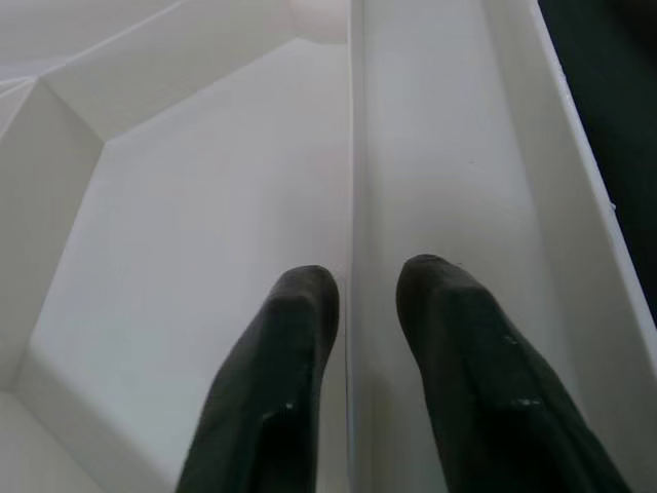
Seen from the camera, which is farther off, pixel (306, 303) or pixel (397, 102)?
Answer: pixel (397, 102)
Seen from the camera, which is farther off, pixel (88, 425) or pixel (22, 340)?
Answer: pixel (22, 340)
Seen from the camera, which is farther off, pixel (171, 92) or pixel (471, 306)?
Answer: pixel (171, 92)
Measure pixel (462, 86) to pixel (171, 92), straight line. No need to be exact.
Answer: 149 mm
